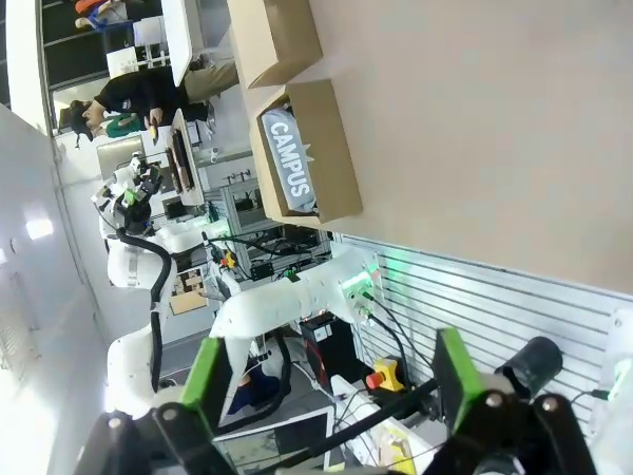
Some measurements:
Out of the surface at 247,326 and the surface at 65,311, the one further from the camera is the surface at 65,311.
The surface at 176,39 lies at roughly 1.69 m from the camera.
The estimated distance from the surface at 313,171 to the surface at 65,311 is 4.38 m.
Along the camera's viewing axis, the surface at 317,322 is 2.39 m out.
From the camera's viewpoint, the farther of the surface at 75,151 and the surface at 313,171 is the surface at 75,151.
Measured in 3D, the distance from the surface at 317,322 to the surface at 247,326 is 1.62 m.
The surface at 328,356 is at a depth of 2.33 m.
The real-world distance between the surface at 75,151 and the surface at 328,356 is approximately 5.16 m.
